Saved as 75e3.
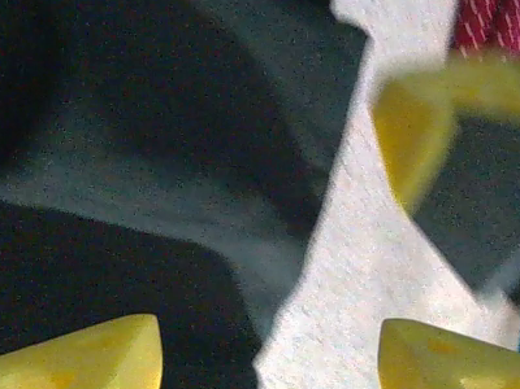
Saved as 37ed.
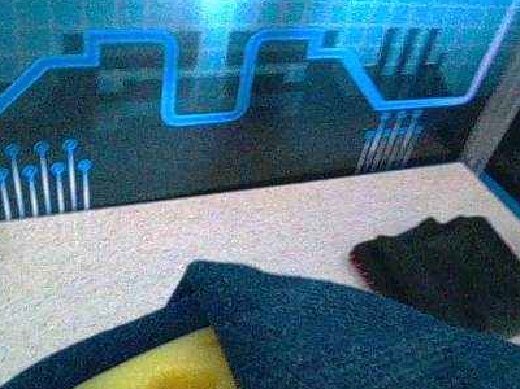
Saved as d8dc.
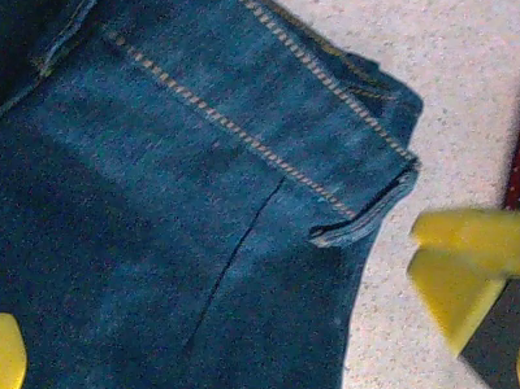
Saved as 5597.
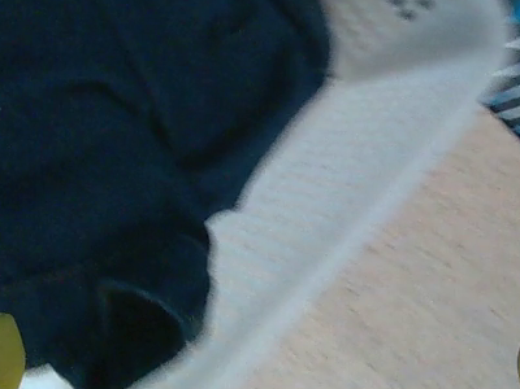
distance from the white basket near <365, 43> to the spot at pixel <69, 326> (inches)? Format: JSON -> {"value_in": 9.2}
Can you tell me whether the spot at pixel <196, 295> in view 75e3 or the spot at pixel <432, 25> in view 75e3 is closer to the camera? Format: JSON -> {"value": "spot at pixel <196, 295> in view 75e3"}
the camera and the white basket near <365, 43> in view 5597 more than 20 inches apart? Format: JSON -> {"value": false}
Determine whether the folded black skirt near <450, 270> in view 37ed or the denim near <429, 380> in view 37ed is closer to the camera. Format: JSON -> {"value": "denim"}
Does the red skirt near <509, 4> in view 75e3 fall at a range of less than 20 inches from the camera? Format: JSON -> {"value": true}
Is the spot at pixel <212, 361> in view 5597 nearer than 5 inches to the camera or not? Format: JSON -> {"value": false}
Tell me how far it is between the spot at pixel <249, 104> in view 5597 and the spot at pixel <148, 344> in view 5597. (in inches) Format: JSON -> {"value_in": 5.4}
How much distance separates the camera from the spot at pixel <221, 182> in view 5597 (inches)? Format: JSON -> {"value_in": 10.4}
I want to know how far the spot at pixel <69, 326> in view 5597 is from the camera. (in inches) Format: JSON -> {"value_in": 8.6}
